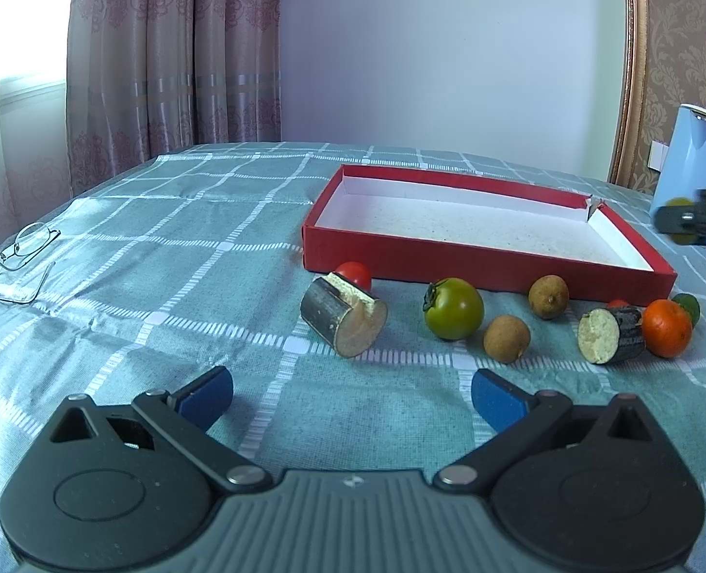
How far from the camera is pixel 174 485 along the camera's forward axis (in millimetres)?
53

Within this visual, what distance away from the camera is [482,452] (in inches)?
2.63

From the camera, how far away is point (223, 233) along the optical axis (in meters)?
0.305

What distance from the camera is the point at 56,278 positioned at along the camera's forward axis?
0.745ft

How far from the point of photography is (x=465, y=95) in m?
1.030

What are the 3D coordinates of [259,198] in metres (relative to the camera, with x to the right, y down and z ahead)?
(-0.103, -0.096, 0.381)

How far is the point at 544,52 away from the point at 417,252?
111.0 cm

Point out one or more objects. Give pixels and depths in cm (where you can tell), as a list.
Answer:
- green tomato [454, 308]: 18.8 cm
- red tomato [354, 274]
- red tray [460, 263]: 23.2 cm

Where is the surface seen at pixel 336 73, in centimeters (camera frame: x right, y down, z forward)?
(-6.0, -76.3, 114.0)

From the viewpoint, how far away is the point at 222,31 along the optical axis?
2.768 ft

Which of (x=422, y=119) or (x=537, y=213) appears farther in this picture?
(x=422, y=119)

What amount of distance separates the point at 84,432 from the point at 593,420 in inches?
5.47

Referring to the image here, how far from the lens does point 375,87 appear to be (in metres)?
1.122

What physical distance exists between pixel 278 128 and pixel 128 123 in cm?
67.4

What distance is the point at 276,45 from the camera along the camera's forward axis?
1135 millimetres

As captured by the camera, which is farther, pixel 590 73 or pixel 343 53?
pixel 343 53

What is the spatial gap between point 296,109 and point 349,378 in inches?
52.25

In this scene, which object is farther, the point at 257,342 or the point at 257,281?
the point at 257,281
